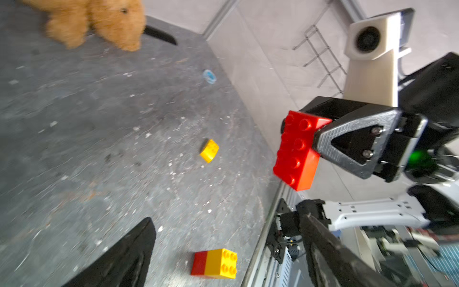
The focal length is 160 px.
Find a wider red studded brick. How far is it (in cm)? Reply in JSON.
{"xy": [297, 162], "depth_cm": 13.1}
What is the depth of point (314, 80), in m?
0.65
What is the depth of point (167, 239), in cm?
27.2
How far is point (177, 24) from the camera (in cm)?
63.0
